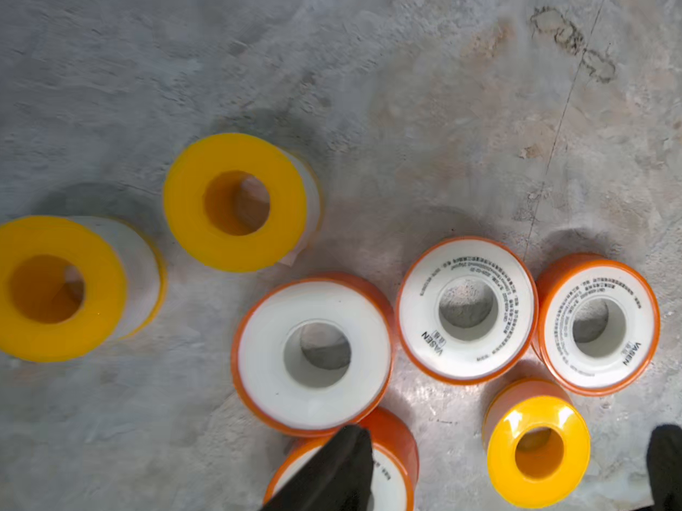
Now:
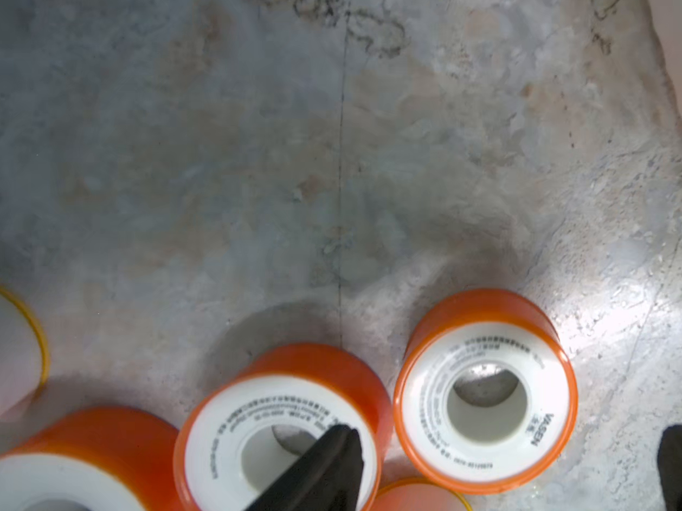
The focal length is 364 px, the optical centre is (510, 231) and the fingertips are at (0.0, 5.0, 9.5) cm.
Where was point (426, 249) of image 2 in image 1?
[593, 212]
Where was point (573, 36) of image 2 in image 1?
out of view
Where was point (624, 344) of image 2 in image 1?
out of view
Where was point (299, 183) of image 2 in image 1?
[526, 146]
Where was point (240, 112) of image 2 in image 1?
[503, 91]
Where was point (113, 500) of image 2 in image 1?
[361, 325]
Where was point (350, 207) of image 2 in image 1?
[554, 171]
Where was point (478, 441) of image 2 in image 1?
[588, 355]
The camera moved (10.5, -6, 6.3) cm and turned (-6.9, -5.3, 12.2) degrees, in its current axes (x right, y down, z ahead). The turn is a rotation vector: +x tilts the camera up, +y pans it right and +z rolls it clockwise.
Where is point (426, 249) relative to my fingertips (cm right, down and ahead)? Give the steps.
In image 1: (593, 212)
Lens distortion: small
With the camera's turn undone = (593, 212) rotated by (6.9, 5.3, -12.2) degrees = (620, 145)
Disparity in x = 620 − 426 = 194 px
Pixels from centre = 620 − 510 = 110 px
Depth = (focal length × move right − pixels from centre × move ahead) ÷ disparity = (364 × 10.5 − 110 × 6.3) ÷ 194 = (3822 − 693) ÷ 194 = 3129 ÷ 194 = 16.1 cm
Right of the camera = (x − centre x) × depth ÷ focal length = (426 − 510) × 16.1 ÷ 364 = -3.7 cm
Down from the camera = (y − centre y) × depth ÷ focal length = (249 − 231) × 16.1 ÷ 364 = 0.8 cm
From the fingertips = (right, down, depth) − fingertips = (-3.7, 0.8, 16.1) − (0.0, 5.0, 9.5) = (-3.7, -4.2, 6.6) cm
Would the fingertips close on that exact spot? no
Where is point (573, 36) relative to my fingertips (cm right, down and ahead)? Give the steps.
In image 1: out of view, so can't triangulate
Estimated depth ≈ 15.0 cm
Right of the camera ≈ 2.6 cm
Down from the camera ≈ -7.6 cm
From the fingertips = (right, down, depth) − fingertips = (2.6, -7.6, 15.0) − (0.0, 5.0, 9.5) = (2.6, -12.6, 5.5) cm
Would the fingertips close on that exact spot? no
